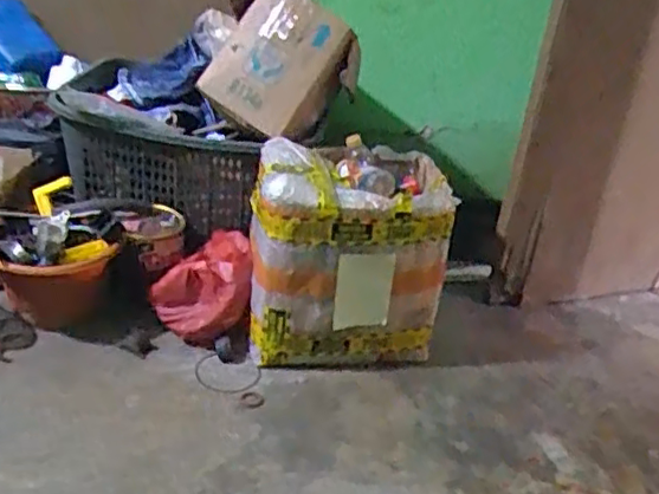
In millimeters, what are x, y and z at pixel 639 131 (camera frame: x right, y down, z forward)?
(620, -231, 1449)

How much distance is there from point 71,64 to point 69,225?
1.331 ft

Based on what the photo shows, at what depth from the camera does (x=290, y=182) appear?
1181 mm

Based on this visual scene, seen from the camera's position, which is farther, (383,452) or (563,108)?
(563,108)

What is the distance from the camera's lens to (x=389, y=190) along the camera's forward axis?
1225 mm

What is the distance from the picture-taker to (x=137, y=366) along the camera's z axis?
120.3 cm

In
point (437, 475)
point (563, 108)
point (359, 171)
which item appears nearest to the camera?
point (437, 475)

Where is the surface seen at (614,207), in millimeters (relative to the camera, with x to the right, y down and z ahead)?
(600, -83, 1524)

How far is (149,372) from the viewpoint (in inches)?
46.79

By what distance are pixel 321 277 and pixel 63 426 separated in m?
0.45

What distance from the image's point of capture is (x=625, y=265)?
1.61 metres

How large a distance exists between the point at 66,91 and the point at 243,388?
0.62 meters

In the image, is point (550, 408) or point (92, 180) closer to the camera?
point (550, 408)

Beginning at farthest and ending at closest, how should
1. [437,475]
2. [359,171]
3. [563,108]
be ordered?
[563,108], [359,171], [437,475]

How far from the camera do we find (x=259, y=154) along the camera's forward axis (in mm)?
1323

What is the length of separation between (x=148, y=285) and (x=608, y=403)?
0.84 m

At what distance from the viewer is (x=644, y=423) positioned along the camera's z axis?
1.25 metres

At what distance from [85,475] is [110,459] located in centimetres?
4.6

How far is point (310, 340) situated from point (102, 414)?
349mm

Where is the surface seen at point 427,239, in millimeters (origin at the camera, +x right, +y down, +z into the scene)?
(163, -13, 1207)

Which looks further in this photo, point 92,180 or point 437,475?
point 92,180

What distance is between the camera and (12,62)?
4.627ft

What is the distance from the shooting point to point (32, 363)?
3.975 ft
